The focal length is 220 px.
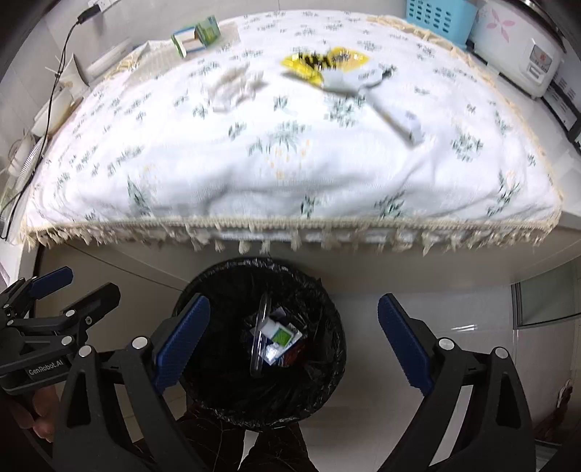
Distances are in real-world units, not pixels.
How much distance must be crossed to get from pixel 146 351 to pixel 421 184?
0.172 m

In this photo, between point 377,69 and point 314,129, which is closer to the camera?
point 314,129

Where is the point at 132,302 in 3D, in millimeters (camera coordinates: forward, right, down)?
(511, -483, 194)

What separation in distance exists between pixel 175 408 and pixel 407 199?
42.80 inches

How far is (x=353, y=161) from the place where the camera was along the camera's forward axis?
0.133 m

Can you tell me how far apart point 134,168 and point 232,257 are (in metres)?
0.237

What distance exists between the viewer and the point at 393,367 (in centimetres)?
78.0

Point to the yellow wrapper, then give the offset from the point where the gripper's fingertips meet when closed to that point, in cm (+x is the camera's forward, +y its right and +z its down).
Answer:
[320,61], offset (3.6, 2.2, -20.5)

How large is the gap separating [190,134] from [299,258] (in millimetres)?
263

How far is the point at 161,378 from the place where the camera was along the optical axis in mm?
56

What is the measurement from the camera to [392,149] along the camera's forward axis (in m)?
0.135

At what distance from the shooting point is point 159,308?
64.6 centimetres

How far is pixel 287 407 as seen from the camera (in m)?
0.279

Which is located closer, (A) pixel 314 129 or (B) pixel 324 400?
(A) pixel 314 129

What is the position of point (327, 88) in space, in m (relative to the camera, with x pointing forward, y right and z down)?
(0.161, 0.027, -0.128)

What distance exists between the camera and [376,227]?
18.3cm

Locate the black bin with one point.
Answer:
(217, 399)

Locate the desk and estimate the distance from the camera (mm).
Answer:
(326, 181), 139 mm

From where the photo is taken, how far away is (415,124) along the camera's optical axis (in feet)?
0.408

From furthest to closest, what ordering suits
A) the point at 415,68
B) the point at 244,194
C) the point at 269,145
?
the point at 415,68
the point at 244,194
the point at 269,145
